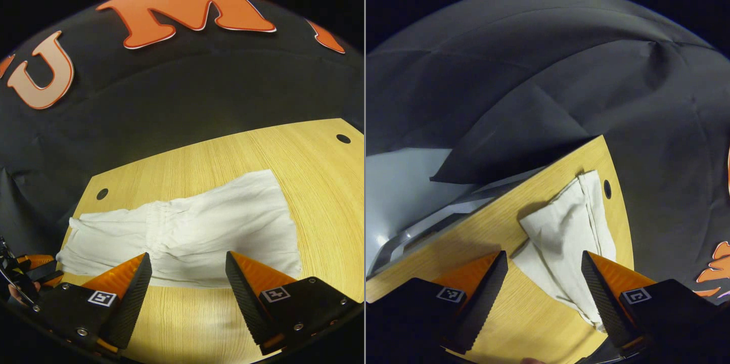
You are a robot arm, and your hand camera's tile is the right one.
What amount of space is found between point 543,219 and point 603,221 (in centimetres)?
14.3

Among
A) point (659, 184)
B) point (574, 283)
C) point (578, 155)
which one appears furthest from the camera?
point (659, 184)

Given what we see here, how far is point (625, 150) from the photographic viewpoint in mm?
369

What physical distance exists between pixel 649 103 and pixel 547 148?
315 mm

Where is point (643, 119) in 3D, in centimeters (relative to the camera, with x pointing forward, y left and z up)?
(29.9, -22.0, 16.3)

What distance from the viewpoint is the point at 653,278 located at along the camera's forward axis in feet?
1.512

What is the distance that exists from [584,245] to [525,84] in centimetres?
35.2

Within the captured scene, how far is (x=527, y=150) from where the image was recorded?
1.562 ft

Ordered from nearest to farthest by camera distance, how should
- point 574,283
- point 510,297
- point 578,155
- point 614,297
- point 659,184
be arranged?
point 614,297
point 510,297
point 574,283
point 578,155
point 659,184

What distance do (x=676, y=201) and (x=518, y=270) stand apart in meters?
0.424

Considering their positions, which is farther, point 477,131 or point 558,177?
point 477,131

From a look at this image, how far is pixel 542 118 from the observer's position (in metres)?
0.364

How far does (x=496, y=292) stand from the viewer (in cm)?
8.5

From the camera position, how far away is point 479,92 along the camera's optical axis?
0.294 meters

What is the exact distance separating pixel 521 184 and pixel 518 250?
0.070m

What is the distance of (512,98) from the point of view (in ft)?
1.019

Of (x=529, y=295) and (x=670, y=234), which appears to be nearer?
(x=529, y=295)

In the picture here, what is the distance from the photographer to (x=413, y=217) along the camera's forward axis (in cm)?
53.4

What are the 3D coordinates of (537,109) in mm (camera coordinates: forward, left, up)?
(342, 24, 191)

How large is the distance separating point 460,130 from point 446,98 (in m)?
0.134

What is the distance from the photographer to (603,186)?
32.3cm

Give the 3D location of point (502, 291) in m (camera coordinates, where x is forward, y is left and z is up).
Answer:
(0.101, 0.037, -0.103)

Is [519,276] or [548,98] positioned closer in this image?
[519,276]
